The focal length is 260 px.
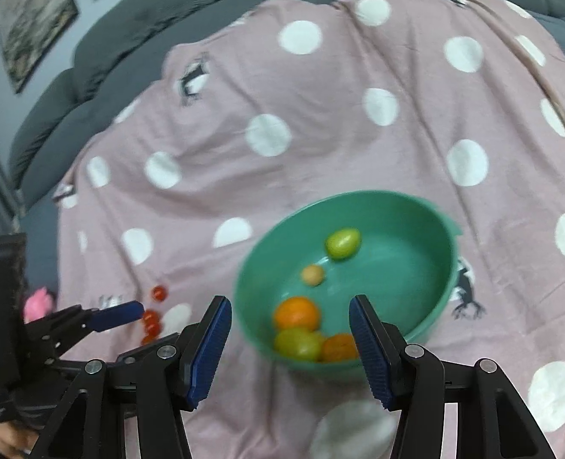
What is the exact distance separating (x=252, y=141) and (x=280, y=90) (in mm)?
95

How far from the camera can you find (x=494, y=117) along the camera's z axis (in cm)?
26.3

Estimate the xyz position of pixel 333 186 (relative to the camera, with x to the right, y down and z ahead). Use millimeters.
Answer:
(84, -72, 428)

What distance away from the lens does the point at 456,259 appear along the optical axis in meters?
0.16

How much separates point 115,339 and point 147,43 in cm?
70.0

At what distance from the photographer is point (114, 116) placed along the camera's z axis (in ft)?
1.84

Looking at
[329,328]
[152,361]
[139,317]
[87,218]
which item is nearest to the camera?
[152,361]

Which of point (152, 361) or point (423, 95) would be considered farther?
point (423, 95)

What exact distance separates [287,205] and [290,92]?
0.19 m

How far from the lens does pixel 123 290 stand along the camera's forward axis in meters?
0.43

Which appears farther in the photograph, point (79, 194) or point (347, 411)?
point (79, 194)

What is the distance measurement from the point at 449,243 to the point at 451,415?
14.3 cm

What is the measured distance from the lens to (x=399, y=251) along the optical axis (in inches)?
11.12

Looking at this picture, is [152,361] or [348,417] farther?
[348,417]

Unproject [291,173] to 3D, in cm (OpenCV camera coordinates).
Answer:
(1.5, -9.3, 43.0)

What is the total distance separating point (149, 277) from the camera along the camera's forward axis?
44.5 cm

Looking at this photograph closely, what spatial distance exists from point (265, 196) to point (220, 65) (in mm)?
246

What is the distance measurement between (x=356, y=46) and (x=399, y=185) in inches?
10.28

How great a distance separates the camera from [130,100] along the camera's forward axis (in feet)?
1.75

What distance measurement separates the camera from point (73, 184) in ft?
1.66

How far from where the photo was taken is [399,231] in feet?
0.91

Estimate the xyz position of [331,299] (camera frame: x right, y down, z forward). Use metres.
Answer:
(0.055, 0.080, 0.288)

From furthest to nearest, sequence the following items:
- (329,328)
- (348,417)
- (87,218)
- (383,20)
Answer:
(87,218) → (383,20) → (329,328) → (348,417)
